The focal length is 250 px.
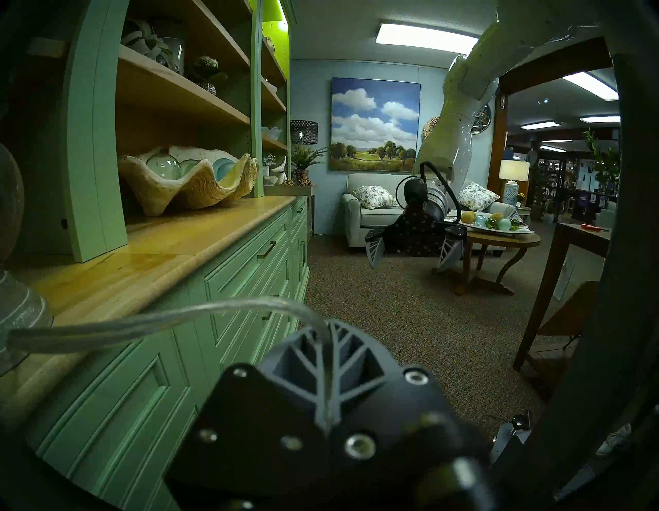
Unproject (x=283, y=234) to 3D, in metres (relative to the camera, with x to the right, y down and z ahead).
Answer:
(-0.201, -0.099, 1.108)

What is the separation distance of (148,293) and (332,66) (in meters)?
3.65

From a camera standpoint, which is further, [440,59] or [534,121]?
[534,121]

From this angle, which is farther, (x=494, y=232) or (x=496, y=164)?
(x=496, y=164)

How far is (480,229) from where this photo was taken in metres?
1.74

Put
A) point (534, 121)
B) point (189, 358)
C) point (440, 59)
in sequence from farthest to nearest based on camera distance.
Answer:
point (534, 121) → point (440, 59) → point (189, 358)

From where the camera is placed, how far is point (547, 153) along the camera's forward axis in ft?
14.14

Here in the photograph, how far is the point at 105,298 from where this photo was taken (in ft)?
0.69

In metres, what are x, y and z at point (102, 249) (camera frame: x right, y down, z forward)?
(-0.346, -0.011, 0.332)

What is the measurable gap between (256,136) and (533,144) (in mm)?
5829

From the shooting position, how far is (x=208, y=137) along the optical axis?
3.520ft

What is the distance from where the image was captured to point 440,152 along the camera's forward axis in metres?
0.48

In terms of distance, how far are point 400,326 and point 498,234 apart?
0.99 meters

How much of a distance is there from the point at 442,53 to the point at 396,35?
79.1cm

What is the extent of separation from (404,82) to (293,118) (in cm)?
154.1

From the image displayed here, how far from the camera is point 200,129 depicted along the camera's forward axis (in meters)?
1.06

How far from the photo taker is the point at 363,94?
3.03 meters

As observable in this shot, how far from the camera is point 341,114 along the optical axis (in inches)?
122.02

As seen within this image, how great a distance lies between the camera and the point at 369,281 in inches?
84.73

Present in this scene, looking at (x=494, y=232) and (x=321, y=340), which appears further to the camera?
(x=494, y=232)

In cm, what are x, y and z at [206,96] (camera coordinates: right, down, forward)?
(-35.9, -47.0, 66.5)

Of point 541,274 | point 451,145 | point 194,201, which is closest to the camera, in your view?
point 451,145

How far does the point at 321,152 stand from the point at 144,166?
2.98 m
